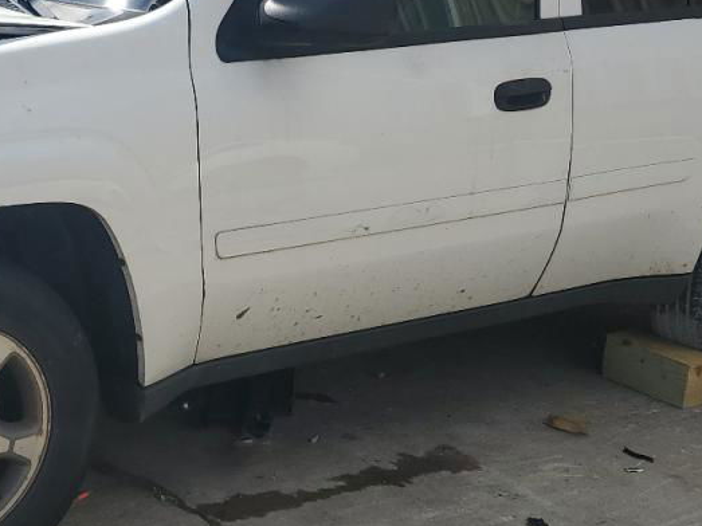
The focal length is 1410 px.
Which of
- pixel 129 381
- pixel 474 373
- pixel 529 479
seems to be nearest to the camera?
pixel 129 381

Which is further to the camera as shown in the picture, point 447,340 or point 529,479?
point 447,340

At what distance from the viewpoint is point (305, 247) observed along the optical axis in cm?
361

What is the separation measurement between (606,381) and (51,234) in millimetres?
2561

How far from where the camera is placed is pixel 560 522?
159 inches

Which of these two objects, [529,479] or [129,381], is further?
[529,479]

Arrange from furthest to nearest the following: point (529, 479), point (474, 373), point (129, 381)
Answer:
point (474, 373) → point (529, 479) → point (129, 381)

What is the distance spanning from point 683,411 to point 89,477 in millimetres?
2142

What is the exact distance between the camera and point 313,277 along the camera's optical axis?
367 centimetres

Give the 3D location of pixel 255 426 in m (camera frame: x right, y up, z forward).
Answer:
(-0.29, -0.50, 4.32)

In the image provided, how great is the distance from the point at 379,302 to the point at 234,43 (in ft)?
2.93

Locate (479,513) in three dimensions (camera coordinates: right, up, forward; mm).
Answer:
(348, -692, 4020)

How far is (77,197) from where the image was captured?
313cm

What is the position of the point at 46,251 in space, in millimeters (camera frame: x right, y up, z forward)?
(-730, 26, 3332)

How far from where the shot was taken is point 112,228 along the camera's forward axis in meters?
3.22

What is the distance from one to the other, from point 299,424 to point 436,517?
2.24 feet

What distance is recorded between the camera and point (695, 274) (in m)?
4.96

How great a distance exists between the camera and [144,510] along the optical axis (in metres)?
3.78

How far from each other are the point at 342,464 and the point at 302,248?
34.8 inches

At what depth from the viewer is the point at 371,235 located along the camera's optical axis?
376 centimetres

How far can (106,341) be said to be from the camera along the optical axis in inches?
135

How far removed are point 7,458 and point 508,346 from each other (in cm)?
263
